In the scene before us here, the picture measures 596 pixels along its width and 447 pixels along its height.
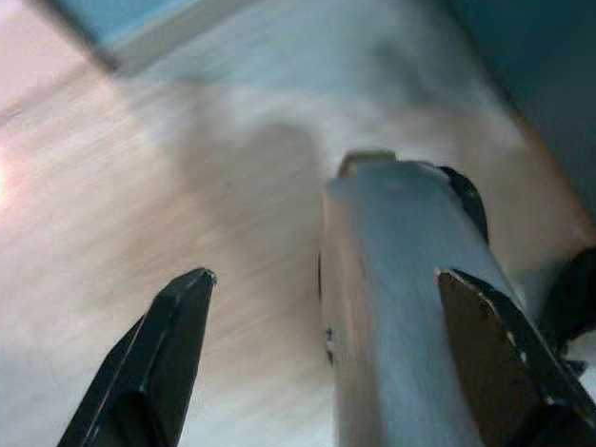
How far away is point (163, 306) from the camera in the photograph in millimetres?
85

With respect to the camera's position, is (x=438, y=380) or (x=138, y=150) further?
(x=138, y=150)

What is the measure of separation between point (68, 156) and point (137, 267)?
0.21 metres

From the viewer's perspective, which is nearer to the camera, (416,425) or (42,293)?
(416,425)

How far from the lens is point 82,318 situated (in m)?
0.54

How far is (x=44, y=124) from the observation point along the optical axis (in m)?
0.60

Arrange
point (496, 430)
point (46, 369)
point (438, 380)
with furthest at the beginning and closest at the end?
point (46, 369), point (438, 380), point (496, 430)

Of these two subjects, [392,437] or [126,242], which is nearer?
[392,437]

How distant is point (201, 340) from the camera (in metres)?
0.10

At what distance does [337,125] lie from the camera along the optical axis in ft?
1.99

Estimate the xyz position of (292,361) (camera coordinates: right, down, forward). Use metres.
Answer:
(-0.007, 0.185, 0.521)

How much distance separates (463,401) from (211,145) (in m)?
0.56

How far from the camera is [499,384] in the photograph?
0.252 feet

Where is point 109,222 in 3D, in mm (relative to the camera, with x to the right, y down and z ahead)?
(-274, -2, 570)

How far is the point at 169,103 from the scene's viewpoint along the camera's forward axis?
61.3 cm

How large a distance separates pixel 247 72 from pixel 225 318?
1.251 feet

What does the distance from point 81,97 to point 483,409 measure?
69.3 cm

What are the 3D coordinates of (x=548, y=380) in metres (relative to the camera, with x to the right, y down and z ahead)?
(0.044, 0.027, 0.067)

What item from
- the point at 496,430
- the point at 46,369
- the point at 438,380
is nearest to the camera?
the point at 496,430

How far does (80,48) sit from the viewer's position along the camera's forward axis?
2.025ft

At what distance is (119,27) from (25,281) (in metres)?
0.38

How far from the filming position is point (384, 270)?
127mm
